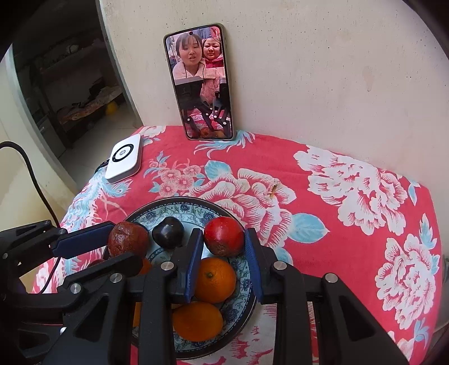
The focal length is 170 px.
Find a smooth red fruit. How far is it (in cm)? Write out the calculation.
Pixel: (224, 236)
Edges: (224, 216), (224, 256)
Size in the image = 256 - 216 = 40 px
True size ≈ 2.9 cm
Depth = focal length · true size / size in the image = 170 · 2.9 / 40 = 12.3 cm
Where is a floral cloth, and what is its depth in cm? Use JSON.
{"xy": [350, 182], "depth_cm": 16.6}
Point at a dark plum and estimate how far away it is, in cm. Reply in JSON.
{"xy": [167, 232], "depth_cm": 13.4}
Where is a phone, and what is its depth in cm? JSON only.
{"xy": [198, 81], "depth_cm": 18.2}
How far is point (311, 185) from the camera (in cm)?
17.2
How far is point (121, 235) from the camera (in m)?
0.103
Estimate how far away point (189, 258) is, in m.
0.085
